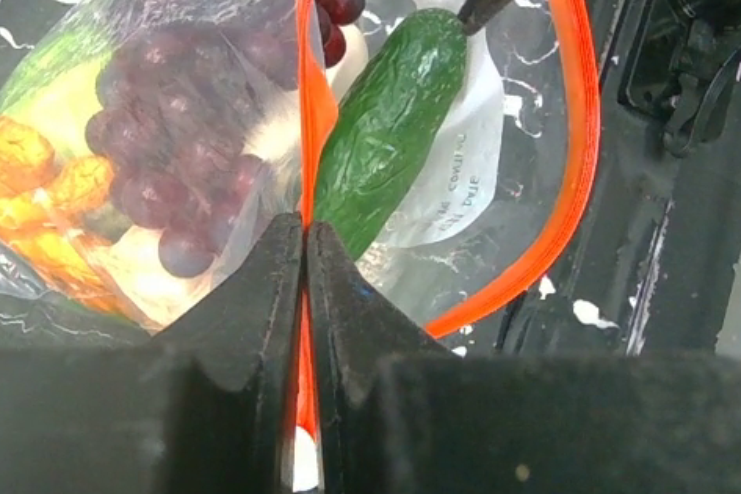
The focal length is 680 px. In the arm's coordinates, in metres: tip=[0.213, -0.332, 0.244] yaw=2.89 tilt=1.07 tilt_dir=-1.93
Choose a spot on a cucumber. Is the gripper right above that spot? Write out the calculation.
Cucumber: pixel (401, 96)
Going straight down, the gripper lands at: (233, 259)
Error right in the image ≈ 0.053 m
Error up in the image ≈ 0.057 m
Image right, in the arm's axes = (cos(yaw), sin(yaw)) = (cos(2.89), sin(2.89)) = (-0.969, 0.249)
Image up, in the arm's axes = (-sin(yaw), cos(yaw)) = (-0.249, -0.969)
Move = error right × image right + error up × image up = 0.053 × (-0.969, 0.249) + 0.057 × (-0.249, -0.969) = (-0.066, -0.042) m
New position = tip + move = (0.213, -0.332) + (-0.066, -0.042) = (0.147, -0.374) m
Length of the move = √((-0.066)² + (-0.042)²) = 0.078 m
Lined up (within 0.02 m)? 0.078 ≥ 0.02, so no
